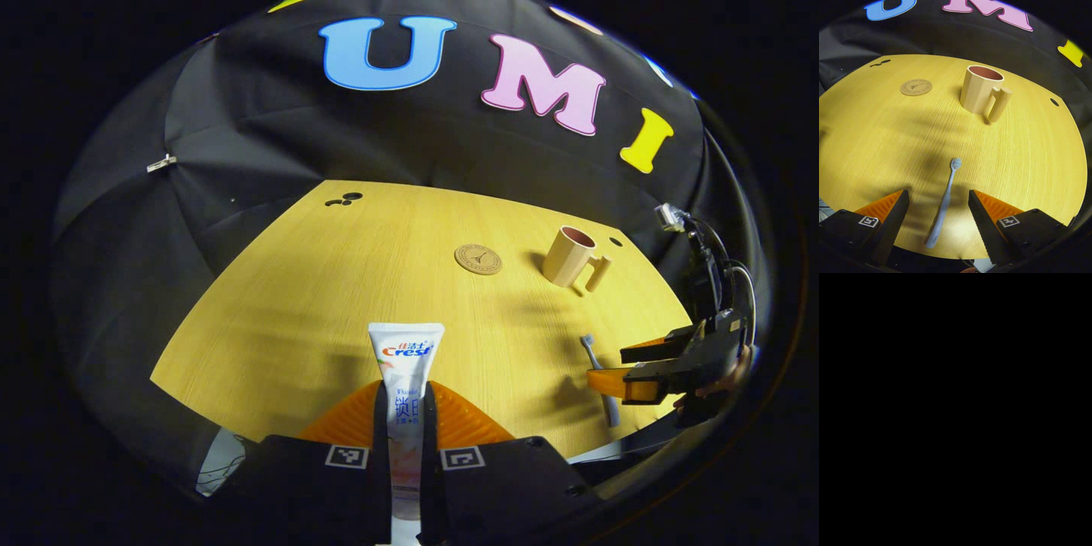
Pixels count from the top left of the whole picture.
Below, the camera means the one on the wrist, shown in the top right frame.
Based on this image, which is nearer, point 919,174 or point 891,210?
point 891,210

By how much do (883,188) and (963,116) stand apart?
215mm

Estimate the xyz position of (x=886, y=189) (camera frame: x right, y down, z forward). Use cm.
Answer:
(-10.3, 9.2, 14.8)

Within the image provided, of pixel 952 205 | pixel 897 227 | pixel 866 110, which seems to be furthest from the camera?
pixel 866 110

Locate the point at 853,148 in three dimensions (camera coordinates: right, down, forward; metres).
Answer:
(-0.195, 0.024, 0.175)

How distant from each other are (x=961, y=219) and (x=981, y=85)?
0.252m

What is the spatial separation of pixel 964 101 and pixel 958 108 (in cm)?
2.2

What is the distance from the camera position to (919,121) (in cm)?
23.0

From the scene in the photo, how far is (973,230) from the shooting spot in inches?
5.11

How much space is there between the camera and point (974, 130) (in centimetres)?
23.6

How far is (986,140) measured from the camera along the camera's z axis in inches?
8.90

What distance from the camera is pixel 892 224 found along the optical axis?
0.065 metres

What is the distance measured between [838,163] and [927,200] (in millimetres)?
192

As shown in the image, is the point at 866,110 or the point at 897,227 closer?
the point at 897,227

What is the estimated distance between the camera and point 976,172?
7.37 inches

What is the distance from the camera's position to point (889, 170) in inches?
6.56

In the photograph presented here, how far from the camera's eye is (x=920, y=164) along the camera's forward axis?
182 millimetres
